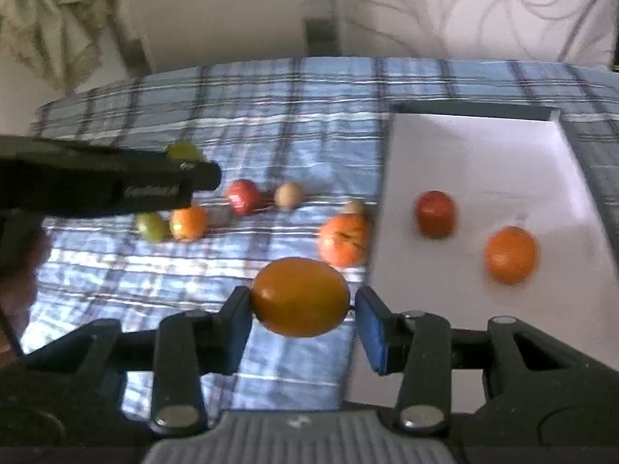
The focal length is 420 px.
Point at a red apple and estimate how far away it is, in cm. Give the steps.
Pixel: (436, 210)
Endpoints: (435, 190), (435, 238)
Apparent span = 238 − 190 = 48 px
Physical span ≈ 3.5 cm
Distance = focal length × physical span / apparent span = 420 × 3.5 / 48 = 30.6 cm
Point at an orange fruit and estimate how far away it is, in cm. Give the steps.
Pixel: (299, 296)
Endpoints: (300, 258), (300, 337)
Apparent span = 337 − 258 = 79 px
Physical span ≈ 2.7 cm
Distance = focal length × physical span / apparent span = 420 × 2.7 / 79 = 14.4 cm
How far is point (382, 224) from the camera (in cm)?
30.5
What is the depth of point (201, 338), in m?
0.091
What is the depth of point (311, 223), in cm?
34.4
